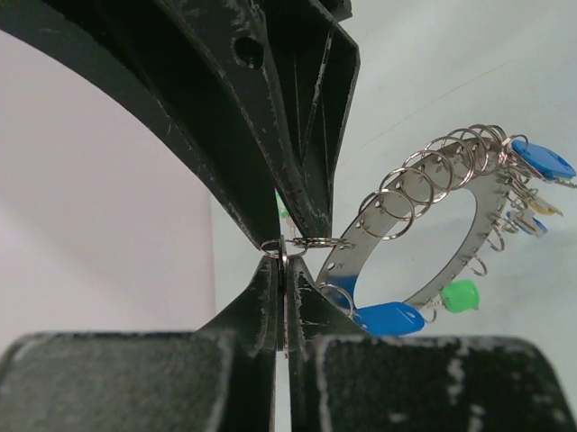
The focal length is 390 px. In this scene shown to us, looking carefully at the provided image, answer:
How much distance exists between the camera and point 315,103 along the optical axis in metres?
0.139

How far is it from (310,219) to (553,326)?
274mm

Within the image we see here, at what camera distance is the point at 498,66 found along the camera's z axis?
0.360 meters

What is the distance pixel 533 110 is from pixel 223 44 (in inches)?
12.82

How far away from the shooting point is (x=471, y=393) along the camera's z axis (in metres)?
0.032

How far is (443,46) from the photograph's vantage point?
408 millimetres

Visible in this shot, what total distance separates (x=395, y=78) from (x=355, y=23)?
0.395ft

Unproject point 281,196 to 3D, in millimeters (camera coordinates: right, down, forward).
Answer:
(-2, -7, 138)

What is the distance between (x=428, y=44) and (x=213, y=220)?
521mm

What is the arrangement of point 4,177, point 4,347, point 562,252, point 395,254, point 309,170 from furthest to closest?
point 4,177
point 4,347
point 395,254
point 562,252
point 309,170

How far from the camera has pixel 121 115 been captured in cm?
75.6

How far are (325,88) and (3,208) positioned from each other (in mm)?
640

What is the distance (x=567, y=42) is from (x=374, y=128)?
20.4 cm

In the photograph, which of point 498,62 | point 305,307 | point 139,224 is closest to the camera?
point 305,307

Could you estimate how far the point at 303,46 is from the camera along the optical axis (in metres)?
0.136

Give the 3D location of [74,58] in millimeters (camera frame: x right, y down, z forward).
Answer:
(-64, -47, 115)

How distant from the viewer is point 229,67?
110mm

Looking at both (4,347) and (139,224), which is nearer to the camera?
(4,347)

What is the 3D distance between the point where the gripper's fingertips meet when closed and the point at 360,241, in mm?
33

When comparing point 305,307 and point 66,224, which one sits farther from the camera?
point 66,224

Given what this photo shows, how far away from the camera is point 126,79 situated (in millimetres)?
119

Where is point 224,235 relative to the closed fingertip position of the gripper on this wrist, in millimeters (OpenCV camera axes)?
(-122, 18, 601)

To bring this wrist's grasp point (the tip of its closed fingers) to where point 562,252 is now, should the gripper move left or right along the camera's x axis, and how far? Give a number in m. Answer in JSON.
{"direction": "right", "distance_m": 0.219}

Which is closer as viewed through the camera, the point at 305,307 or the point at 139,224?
the point at 305,307

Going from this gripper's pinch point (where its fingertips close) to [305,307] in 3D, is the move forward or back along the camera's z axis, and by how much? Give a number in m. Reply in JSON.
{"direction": "back", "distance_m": 0.056}

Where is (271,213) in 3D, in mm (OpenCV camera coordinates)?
(-7, -1, 157)

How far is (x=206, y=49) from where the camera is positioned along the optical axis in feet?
0.350
